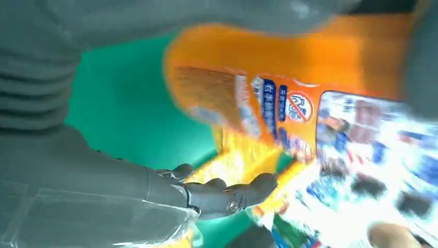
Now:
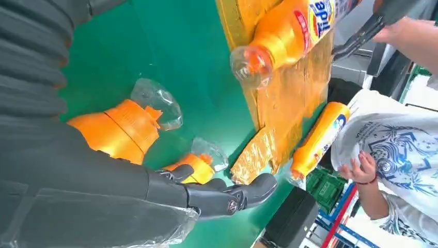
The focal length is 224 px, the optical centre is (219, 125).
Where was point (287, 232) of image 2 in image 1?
out of view
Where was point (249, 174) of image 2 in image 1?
hidden
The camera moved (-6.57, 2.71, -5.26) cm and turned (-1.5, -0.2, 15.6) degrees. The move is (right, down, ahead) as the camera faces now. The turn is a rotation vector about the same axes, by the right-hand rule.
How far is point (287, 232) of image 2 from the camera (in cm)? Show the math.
In image 1: out of view, so can't triangulate
Depth ≈ 75.0 cm
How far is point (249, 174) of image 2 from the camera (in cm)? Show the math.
In image 1: hidden, so can't triangulate
Depth ≈ 49.7 cm
